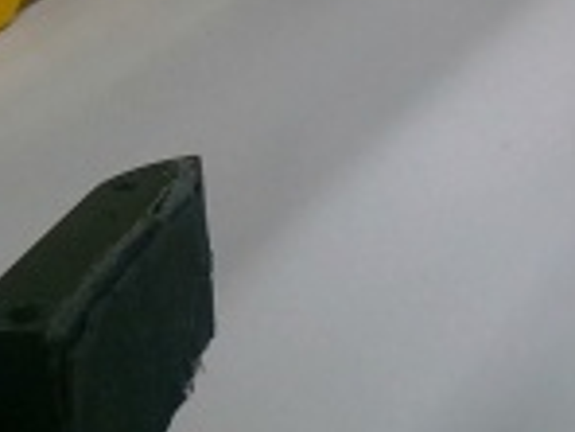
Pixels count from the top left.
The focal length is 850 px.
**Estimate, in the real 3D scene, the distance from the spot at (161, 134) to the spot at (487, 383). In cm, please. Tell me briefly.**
approx 11.4 cm

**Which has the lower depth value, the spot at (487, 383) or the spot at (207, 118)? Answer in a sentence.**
The spot at (487, 383) sits closer.

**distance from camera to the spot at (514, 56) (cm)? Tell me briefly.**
About 25.9 cm.

